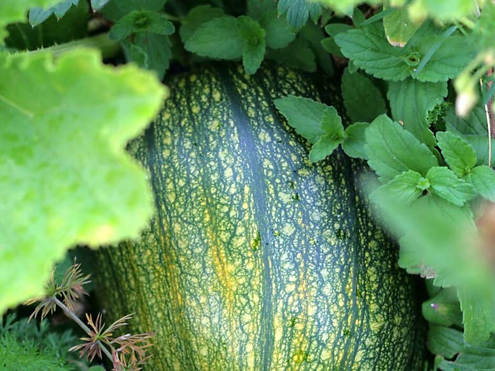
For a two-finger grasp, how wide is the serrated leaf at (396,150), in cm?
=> It measures about 2.9 cm.
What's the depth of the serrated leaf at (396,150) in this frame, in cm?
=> It's roughly 61.4 cm from the lens.
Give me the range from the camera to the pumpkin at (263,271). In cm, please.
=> Depth: 63.5 cm.
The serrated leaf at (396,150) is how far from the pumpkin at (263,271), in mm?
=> About 101 mm apart.
